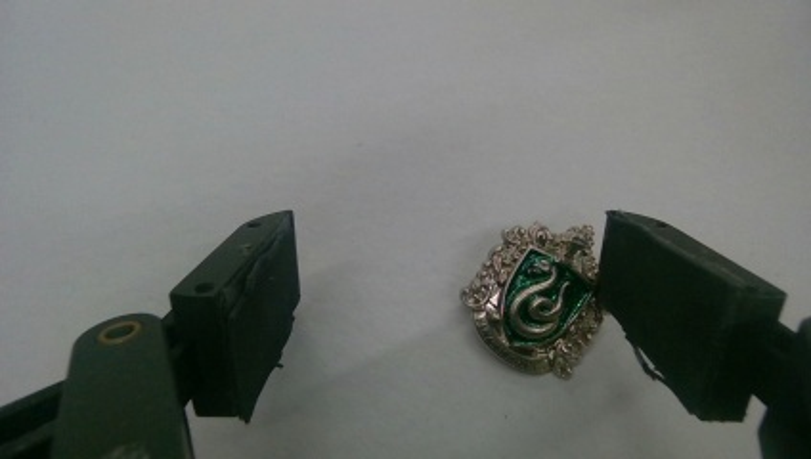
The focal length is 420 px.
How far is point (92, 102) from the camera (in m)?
0.143
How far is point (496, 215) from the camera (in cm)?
12.8
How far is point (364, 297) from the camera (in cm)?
11.3
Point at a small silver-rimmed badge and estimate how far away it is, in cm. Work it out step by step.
Location: (528, 295)
Endpoints: (527, 371), (537, 224)
Apparent size = √((537 − 527)² + (371 − 224)²) = 147 px
Actual size ≈ 4.1 cm
Depth = focal length × actual size / apparent size = 420 × 4.1 / 147 = 11.7 cm
